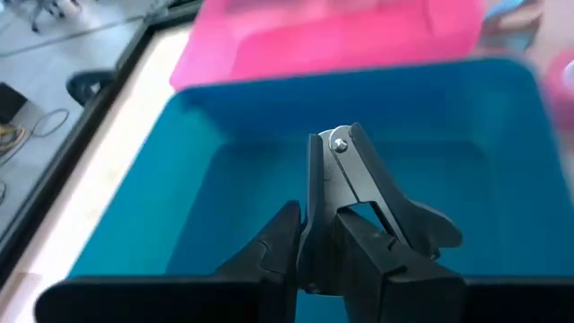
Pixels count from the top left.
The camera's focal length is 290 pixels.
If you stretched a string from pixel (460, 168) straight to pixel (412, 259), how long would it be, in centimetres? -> It's about 17.0 centimetres.
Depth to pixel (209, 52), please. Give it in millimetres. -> It's 323 millimetres away.
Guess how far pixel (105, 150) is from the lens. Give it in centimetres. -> The depth is 35.6 centimetres.
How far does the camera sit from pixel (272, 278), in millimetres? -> Roughly 56 millimetres from the viewpoint.
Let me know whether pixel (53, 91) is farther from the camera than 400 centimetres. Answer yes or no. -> No.
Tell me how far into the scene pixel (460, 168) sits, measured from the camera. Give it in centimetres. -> I'd say 20.4 centimetres.
